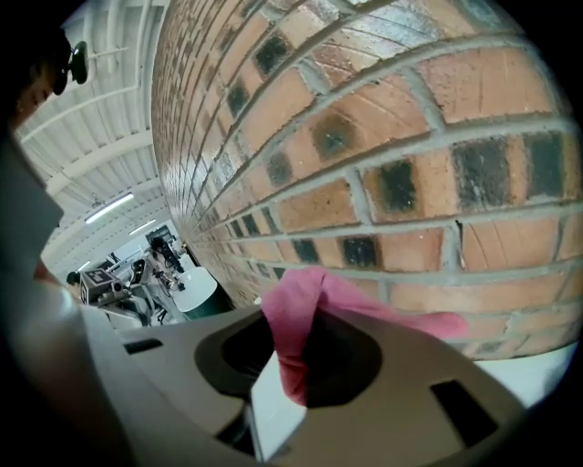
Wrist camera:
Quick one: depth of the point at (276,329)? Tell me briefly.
Its depth is about 8.2 cm.
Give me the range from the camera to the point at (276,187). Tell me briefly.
That's 17.5 cm.
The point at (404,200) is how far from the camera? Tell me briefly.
Maybe 9.2 cm.
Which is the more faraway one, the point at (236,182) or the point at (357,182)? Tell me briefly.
The point at (236,182), by depth.
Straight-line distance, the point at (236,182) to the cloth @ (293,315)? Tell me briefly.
It comes to 22.9 cm.
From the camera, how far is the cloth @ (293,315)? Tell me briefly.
8.3 cm or so.
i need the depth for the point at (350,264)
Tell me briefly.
15.9 cm, roughly.
